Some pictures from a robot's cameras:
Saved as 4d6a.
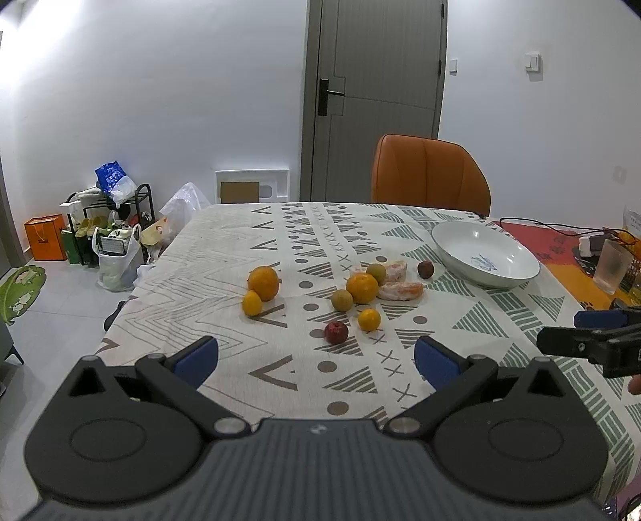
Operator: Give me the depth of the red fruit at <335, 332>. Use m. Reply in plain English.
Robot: Depth: 0.299m.
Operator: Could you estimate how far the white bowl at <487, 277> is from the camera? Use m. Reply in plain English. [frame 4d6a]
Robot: About 0.382m from the camera.
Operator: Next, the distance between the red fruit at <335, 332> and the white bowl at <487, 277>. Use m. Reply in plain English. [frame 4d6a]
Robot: I'd say 0.248m.
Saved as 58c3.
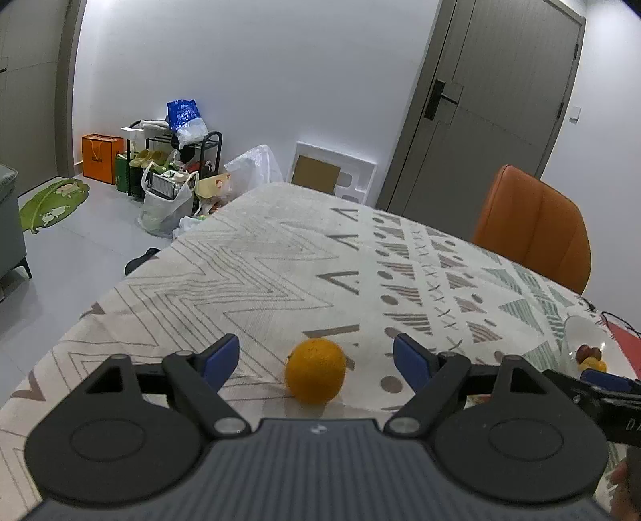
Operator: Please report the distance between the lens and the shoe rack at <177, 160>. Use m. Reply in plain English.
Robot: It's about 1.579m away.
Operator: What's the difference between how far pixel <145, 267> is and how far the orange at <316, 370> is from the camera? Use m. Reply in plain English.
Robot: Pixel <145, 267> sits 0.075m further back.
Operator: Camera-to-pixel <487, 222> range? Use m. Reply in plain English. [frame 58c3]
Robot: Somewhere near 0.601m.
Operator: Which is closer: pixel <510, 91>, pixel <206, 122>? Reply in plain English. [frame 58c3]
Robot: Pixel <510, 91>, it seems.
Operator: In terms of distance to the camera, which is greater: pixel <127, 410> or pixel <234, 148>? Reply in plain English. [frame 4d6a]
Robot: The farther one is pixel <234, 148>.
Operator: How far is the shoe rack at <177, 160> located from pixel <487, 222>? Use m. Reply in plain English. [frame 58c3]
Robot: Close to 1.671m.
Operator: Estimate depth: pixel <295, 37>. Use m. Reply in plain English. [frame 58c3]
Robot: Estimated at 1.259m.
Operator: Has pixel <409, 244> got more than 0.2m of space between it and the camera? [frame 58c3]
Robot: Yes
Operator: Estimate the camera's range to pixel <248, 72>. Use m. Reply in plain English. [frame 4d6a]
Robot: It's about 1.452m away.
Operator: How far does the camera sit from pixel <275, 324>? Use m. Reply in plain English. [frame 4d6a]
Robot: I'd say 0.325m.
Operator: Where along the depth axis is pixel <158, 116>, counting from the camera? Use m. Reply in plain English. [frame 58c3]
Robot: Somewhere near 1.615m.
